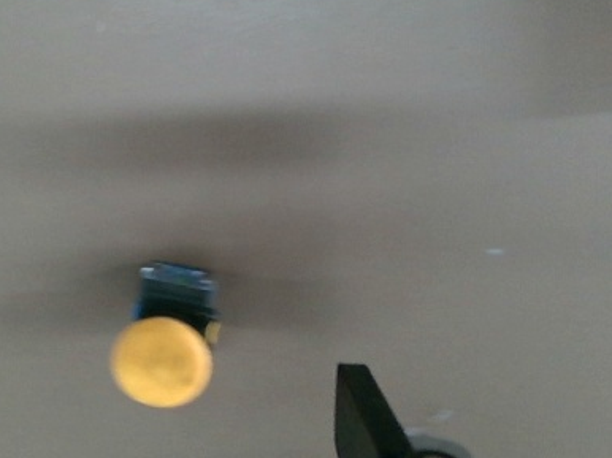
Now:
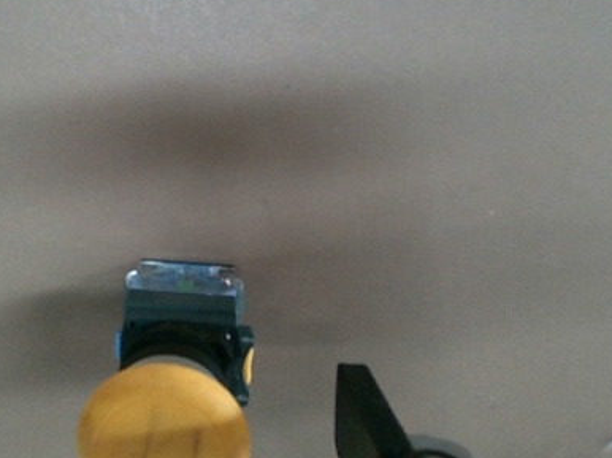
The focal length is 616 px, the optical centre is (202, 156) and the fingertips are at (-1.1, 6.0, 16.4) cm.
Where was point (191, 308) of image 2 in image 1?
[181, 293]
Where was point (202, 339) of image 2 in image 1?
[186, 311]
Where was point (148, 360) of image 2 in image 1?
[153, 318]
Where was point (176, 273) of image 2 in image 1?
[175, 272]
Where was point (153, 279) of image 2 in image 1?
[160, 274]
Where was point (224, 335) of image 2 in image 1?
[200, 312]
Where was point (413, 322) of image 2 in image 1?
[318, 306]
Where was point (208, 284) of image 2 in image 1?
[193, 281]
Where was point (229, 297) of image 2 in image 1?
[205, 290]
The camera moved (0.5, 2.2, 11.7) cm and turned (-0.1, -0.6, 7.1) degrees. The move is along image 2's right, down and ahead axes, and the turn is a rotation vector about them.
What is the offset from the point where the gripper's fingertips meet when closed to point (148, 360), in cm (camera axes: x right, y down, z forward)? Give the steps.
In image 1: (153, 318)
Lens distortion: small
With the camera's turn undone = (153, 318) rotated by (0.1, 0.6, -7.1) degrees = (180, 321)
Parallax in y = 321 - 360 = -39 px
Pixels from centre = 321 - 156 = 165 px
Depth = (focal length * move down - pixels from centre * move ahead) / parallax = (616 * 2.2 - 165 * 11.7) / (-39) = (1355.2 - 1930.5) / (-39) = -575.3 / (-39) = 14.8 cm
Right of the camera = (x - centre x) * depth / focal length = (148 - 202) * 14.8 / 616 = -1.3 cm
Down from the camera = (y - centre y) * depth / focal length = (360 - 156) * 14.8 / 616 = 4.9 cm
From the fingertips = (right, down, depth) - fingertips = (-1.3, 4.9, 14.8) - (-1.1, 6.0, 16.4) = (-0.2, -1.1, -1.6) cm
Between the fingers? maybe
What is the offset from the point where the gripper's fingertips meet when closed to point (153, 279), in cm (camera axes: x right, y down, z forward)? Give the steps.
In image 1: (160, 274)
Lens distortion: small
With the camera's turn undone = (160, 274) rotated by (0.1, 0.6, -7.1) degrees = (181, 277)
Parallax in x = 181 - 153 = 28 px
Pixels from centre = 181 - 202 = -21 px
Depth = (focal length * move right - pixels from centre * move ahead) / parallax = (616 * 0.5 - (-21) * 11.7) / 28 = (308 - (-245.7)) / 28 = 553.7 / 28 = 19.8 cm
Right of the camera = (x - centre x) * depth / focal length = (153 - 202) * 19.8 / 616 = -1.6 cm
Down from the camera = (y - centre y) * depth / focal length = (279 - 156) * 19.8 / 616 = 4.0 cm
From the fingertips = (right, down, depth) - fingertips = (-1.6, 4.0, 19.8) - (-1.1, 6.0, 16.4) = (-0.5, -2.0, 3.4) cm
Between the fingers? no
